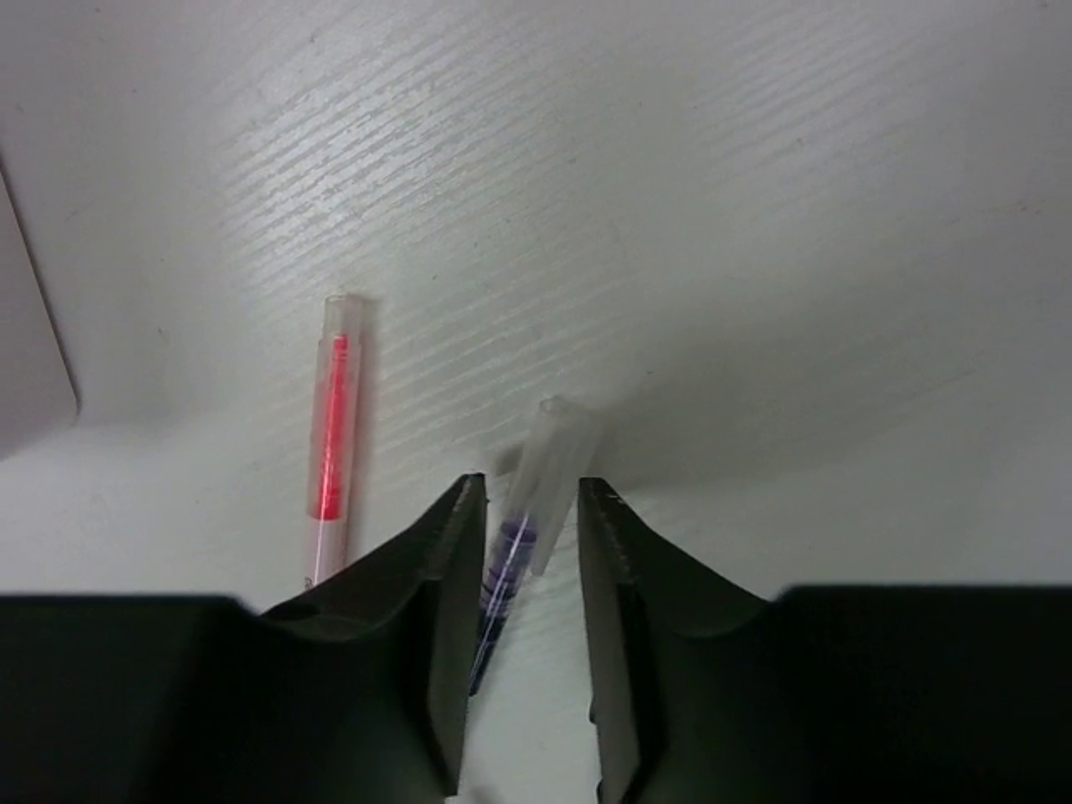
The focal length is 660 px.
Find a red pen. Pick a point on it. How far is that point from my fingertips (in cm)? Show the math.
Where the fingertips would meet: pixel (530, 491), depth ≈ 14.9 cm
Red pen: pixel (337, 417), depth ≈ 15.8 cm
Forward = object depth − fingertip depth = 15.8 − 14.9 = 0.9 cm
Right of the fingertips ≈ -4.6 cm
Down from the fingertips ≈ -1.6 cm
Total distance = √(forward² + right² + down²) = √(0.9² + (-4.6)² + (-1.6)²) = 5.0 cm
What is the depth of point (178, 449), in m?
0.17
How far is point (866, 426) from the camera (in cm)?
14.1
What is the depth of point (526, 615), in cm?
17.2
